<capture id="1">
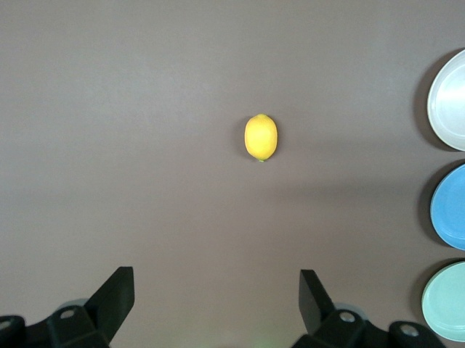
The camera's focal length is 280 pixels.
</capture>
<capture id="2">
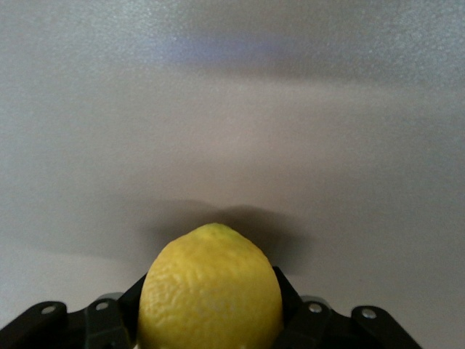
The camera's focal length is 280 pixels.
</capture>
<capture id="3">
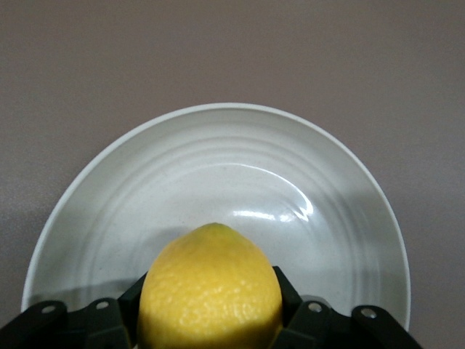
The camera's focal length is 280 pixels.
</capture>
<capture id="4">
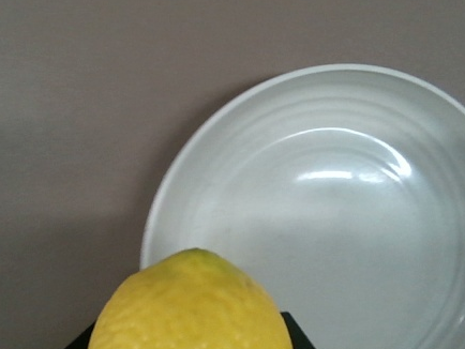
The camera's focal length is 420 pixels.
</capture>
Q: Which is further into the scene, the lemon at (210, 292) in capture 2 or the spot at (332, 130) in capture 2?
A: The spot at (332, 130) in capture 2.
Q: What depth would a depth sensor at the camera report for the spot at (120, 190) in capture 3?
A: Around 14.3cm.
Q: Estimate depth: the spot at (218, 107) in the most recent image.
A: Around 21.4cm.
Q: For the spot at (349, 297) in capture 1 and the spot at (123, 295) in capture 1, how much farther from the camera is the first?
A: Around 51.2cm.
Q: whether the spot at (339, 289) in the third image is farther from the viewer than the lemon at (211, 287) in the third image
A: Yes.
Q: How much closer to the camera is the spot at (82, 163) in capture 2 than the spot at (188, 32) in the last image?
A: 7.0cm.
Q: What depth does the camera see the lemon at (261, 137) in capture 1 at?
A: Around 52.2cm.
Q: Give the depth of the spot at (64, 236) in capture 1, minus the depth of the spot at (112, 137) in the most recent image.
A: 43.6cm.
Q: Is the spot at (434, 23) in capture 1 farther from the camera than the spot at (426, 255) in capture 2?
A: Yes.
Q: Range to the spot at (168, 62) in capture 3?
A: Around 17.2cm.
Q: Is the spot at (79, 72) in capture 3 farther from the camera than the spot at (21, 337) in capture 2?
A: Yes.
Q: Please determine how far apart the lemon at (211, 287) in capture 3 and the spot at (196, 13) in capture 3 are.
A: Around 16.6cm.
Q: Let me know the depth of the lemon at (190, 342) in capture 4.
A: Around 10.0cm.
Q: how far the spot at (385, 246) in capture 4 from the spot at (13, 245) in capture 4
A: Around 19.5cm.
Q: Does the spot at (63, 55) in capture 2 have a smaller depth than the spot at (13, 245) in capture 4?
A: Yes.
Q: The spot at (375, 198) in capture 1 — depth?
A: Around 59.7cm.
